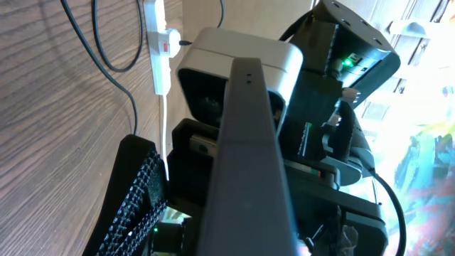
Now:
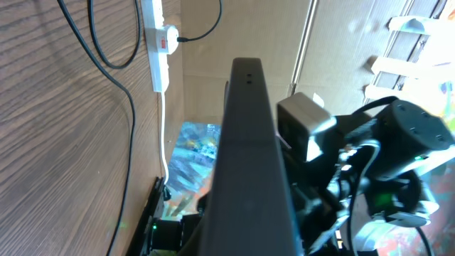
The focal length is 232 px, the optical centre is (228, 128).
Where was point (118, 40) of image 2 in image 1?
[121, 44]
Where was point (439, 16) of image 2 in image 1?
[439, 19]
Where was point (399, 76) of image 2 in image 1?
[400, 79]
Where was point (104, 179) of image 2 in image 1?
[106, 181]
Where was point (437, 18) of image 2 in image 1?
[438, 21]
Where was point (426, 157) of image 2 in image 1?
moved
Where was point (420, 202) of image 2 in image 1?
moved
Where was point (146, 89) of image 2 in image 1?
[148, 92]
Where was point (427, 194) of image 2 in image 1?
moved
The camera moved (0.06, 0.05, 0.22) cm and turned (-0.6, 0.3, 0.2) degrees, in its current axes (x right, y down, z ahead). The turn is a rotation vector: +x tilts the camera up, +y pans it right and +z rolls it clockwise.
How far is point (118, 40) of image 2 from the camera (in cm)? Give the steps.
Match in image 1: (121, 44)
Lens distortion: small
Corrected for the turn = (121, 44) rotated by (0.6, -0.3, -0.2) degrees = (119, 41)
Disparity in x = 119 - 118 = 1 px, too small to triangulate
Depth ≈ 35.6 cm
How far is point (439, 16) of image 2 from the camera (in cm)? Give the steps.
Match in image 1: (439, 19)
Lens distortion: small
Corrected for the turn = (439, 19) rotated by (0.6, -0.3, -0.2) degrees = (437, 16)
Disparity in x = 437 - 439 = -2 px, too small to triangulate
Depth ≈ 76.7 cm
